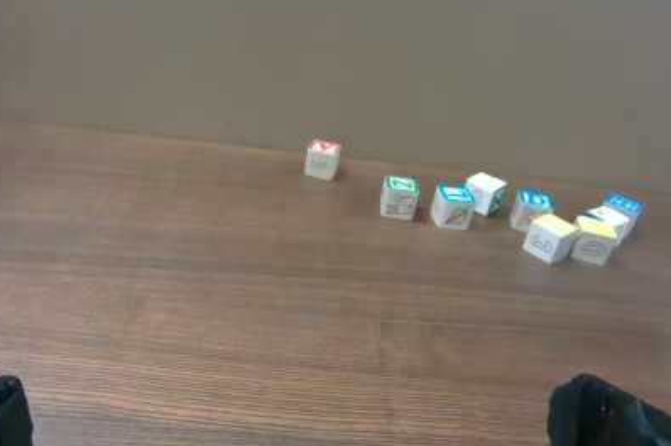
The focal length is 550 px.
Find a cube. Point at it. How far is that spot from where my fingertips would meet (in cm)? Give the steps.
Where the fingertips would meet: at (296, 405), depth ≈ 9.5 cm
Cube: at (553, 233), depth ≈ 47.3 cm
Forward = object depth - fingertip depth = 47.3 - 9.5 = 37.8 cm
Right of the fingertips ≈ 21.9 cm
Down from the fingertips ≈ -1.4 cm
Straight-line distance = √(forward² + right² + down²) = √(37.8² + 21.9² + (-1.4)²) = 43.7 cm
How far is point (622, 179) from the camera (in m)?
0.65
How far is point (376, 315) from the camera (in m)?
0.39
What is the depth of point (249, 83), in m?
0.59
